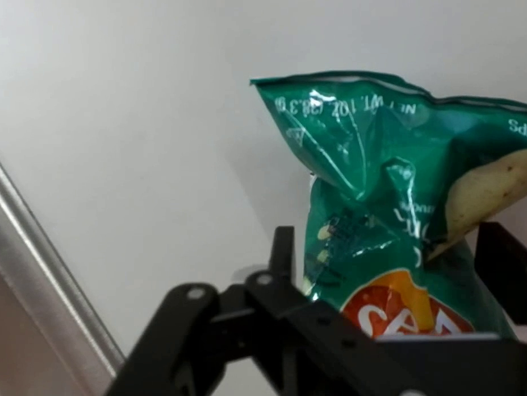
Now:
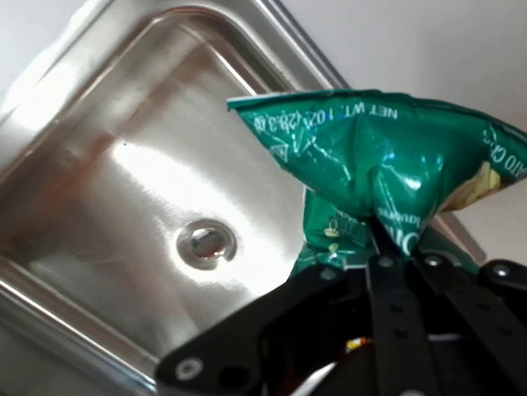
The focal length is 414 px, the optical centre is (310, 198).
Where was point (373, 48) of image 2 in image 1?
[134, 280]
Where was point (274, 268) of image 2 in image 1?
out of view
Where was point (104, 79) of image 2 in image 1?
out of view
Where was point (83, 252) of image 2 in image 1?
out of view
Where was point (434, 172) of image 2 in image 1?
moved
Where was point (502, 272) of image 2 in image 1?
on the gripper
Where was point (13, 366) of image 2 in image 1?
out of view
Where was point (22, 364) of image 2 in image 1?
out of view
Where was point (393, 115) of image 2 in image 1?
moved
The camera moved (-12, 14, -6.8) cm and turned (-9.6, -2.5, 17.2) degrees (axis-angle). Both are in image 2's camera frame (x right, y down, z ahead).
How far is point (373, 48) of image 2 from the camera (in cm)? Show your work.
In image 1: (134, 280)
Lens distortion: small
Corrected for the turn = (134, 280) rotated by (9.6, 2.5, -17.2) degrees = (180, 253)
Disparity in y = 253 - 48 = 205 px
Pixels from centre = 253 - 198 = 55 px
Depth = (focal length * move down - pixels from centre * move ahead) / disparity = (414 * 14 - 55 * (-6.8)) / 205 = (5796 - (-374)) / 205 = 6170 / 205 = 30.1 cm
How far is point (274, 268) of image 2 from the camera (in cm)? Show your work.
In image 1: out of view, so can't triangulate
Depth ~ 49.4 cm
